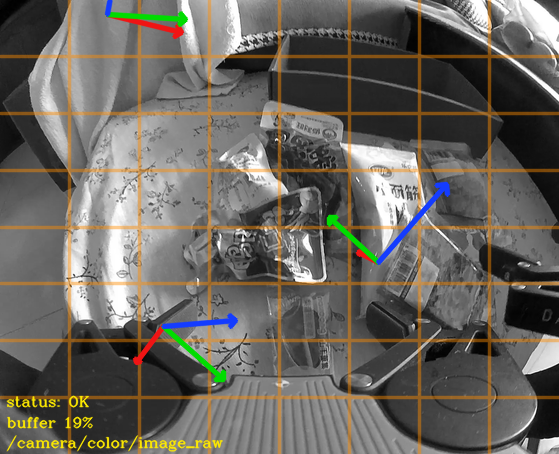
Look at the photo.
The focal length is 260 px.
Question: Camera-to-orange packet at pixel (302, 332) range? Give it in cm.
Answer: 16.4 cm

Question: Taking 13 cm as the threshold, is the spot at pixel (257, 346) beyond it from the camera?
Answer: yes

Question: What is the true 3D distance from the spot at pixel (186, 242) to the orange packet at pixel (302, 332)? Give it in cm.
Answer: 11.5 cm

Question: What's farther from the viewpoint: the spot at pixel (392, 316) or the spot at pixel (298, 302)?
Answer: the spot at pixel (298, 302)

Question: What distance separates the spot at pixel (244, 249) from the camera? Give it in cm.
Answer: 17.3 cm

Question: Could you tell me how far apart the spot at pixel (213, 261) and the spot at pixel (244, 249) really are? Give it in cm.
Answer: 2.4 cm

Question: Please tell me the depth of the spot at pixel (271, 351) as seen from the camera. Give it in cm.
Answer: 16.5 cm

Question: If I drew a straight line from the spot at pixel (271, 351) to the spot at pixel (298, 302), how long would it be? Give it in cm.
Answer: 3.9 cm

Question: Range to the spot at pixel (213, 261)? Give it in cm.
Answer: 17.8 cm

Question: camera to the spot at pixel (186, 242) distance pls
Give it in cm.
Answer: 20.2 cm

